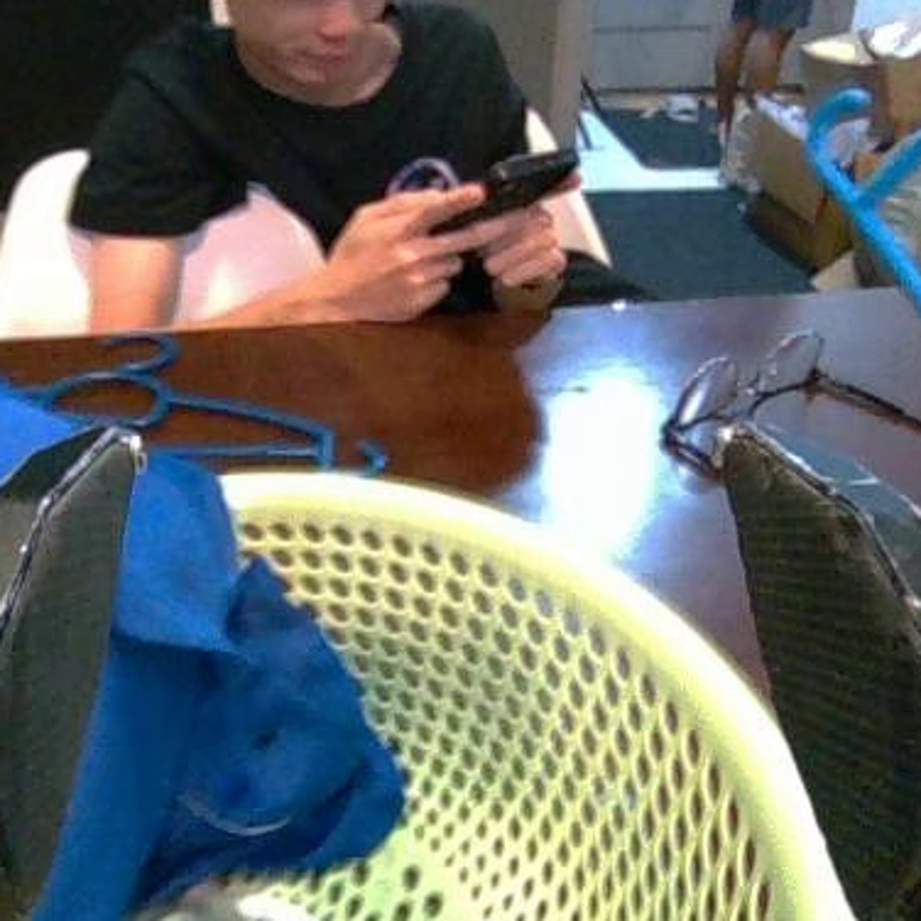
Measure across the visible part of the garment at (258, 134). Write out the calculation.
Actual size ≈ 40.8 cm
Opposite edges: (90, 148), (525, 113)
Size in the image = √((525 − 90)² + (148 − 113)²) = 436 px
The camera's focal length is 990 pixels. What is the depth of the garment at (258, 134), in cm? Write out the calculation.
Depth = focal length × actual size ÷ size in the image = 990 × 40.8 ÷ 436 = 92.6 cm
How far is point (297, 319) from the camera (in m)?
0.722
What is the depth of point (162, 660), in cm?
28.7
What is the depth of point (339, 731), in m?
0.332
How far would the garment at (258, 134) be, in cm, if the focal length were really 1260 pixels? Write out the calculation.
Depth = focal length × actual size ÷ size in the image = 1260 × 40.8 ÷ 436 = 117.9 cm
